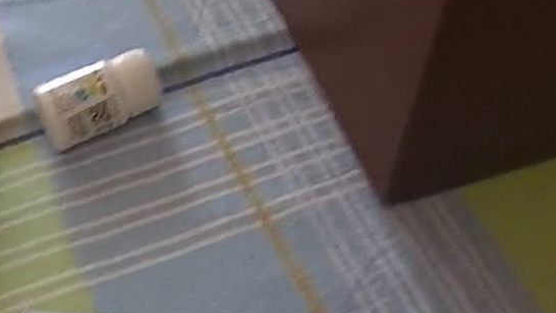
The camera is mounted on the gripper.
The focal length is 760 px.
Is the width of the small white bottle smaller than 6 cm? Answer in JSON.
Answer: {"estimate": true}
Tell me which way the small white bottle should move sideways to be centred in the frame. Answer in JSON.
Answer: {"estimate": "right"}
